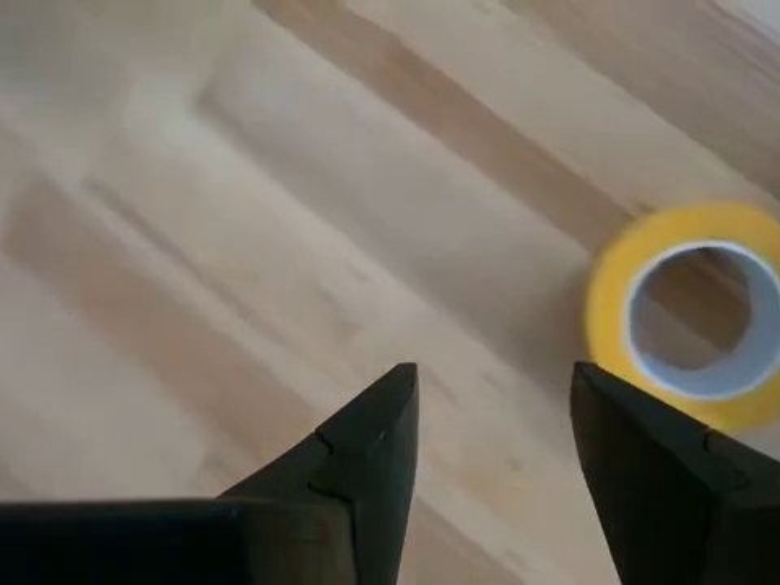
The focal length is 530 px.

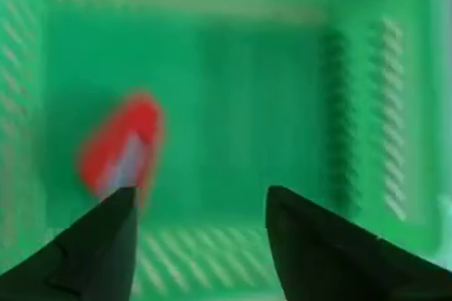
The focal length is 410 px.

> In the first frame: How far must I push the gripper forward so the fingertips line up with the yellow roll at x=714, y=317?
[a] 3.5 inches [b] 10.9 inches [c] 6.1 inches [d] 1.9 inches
[d]
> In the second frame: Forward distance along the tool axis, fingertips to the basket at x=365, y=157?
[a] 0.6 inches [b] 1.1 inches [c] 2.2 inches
[c]
